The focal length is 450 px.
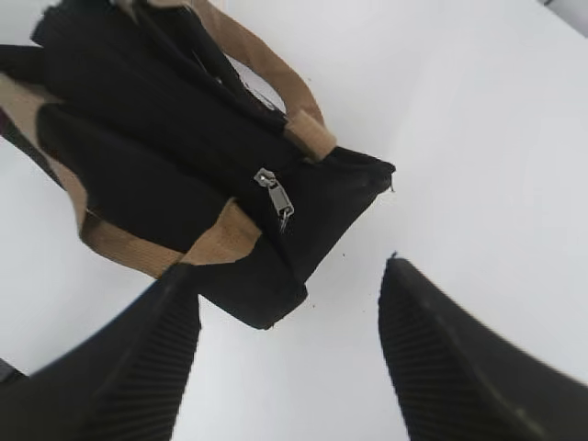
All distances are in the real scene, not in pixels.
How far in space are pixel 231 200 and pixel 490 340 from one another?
0.181m

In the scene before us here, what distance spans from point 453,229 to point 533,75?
0.554 ft

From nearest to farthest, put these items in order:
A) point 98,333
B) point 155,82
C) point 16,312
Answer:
1. point 98,333
2. point 155,82
3. point 16,312

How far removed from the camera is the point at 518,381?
67mm

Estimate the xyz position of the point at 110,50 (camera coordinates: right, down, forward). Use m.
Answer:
(-0.088, -0.074, 0.217)

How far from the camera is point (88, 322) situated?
0.390m

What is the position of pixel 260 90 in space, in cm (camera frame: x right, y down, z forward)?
(-3.3, -10.5, 41.5)

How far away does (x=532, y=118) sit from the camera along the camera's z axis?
437 mm

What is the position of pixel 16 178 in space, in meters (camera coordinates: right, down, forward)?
(-0.239, -0.022, 0.389)

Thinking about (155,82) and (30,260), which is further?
(30,260)

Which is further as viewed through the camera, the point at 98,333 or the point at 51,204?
the point at 51,204

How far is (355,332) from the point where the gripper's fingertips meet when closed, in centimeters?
30.8

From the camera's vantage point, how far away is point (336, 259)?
413 mm

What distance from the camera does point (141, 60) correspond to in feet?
0.724

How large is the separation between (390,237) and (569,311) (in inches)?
7.34

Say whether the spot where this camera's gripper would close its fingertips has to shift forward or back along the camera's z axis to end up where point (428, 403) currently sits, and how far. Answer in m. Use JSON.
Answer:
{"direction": "back", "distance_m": 0.033}

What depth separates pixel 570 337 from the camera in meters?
0.431

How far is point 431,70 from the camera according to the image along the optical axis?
0.429 meters

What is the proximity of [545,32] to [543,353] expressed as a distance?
308 mm

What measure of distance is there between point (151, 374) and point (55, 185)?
0.361 metres

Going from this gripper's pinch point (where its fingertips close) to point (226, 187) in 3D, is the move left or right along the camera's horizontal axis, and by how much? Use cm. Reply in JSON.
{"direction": "left", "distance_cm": 3.7}

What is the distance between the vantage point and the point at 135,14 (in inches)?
8.65

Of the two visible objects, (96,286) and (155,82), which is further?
(96,286)

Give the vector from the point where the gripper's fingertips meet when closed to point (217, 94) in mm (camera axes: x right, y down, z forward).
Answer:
(-39, -81, 108)

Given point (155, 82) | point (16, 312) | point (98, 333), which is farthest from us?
point (16, 312)

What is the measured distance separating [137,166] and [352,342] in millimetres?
262

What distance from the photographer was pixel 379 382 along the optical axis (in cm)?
40.9
